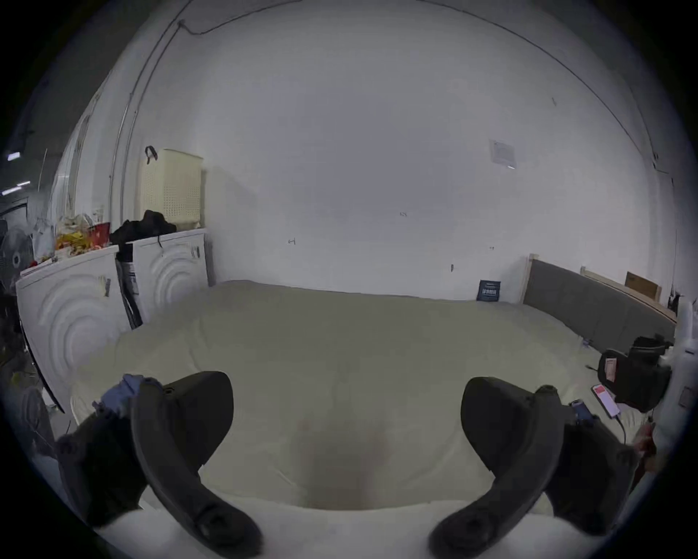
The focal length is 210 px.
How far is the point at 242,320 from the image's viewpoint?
73.6 centimetres

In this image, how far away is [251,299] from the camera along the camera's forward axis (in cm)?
93.8

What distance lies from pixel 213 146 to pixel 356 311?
148.5 centimetres

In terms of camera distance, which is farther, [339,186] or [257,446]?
[339,186]

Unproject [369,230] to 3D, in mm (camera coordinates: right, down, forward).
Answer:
(114, -284, 1140)

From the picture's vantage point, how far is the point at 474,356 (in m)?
0.581

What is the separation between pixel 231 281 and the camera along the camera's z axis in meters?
1.171

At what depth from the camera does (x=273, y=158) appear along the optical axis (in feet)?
3.485

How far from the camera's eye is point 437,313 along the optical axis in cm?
92.7

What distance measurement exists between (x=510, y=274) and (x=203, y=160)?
2.217 m

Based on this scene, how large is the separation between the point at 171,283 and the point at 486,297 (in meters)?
1.895

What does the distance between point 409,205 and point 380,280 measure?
470mm

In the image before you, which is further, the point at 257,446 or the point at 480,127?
the point at 480,127

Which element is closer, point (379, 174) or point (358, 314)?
point (358, 314)

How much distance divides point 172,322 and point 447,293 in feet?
4.732

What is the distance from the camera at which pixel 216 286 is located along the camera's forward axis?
1.049m

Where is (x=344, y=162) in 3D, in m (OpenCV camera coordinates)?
(-0.028, -0.671, 1.048)

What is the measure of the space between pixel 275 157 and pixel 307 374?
3.917 ft

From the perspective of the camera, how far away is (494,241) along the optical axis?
1081 mm

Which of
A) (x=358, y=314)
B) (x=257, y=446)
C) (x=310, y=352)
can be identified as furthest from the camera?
(x=358, y=314)

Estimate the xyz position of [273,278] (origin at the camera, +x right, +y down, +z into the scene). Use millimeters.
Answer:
(-484, -10, 1265)

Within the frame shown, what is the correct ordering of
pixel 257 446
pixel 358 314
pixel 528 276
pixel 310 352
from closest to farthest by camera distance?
pixel 257 446, pixel 310 352, pixel 358 314, pixel 528 276

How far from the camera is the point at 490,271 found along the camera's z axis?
1133 mm
